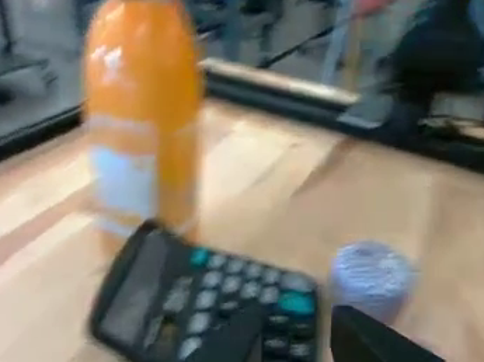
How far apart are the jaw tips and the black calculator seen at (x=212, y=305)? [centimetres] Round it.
About 21 cm from the black calculator seen at (x=212, y=305).
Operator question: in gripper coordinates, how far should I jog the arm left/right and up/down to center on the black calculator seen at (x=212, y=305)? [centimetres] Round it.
To center the black calculator seen at (x=212, y=305) on the tool axis, the gripper moves 4 cm left and 9 cm down.
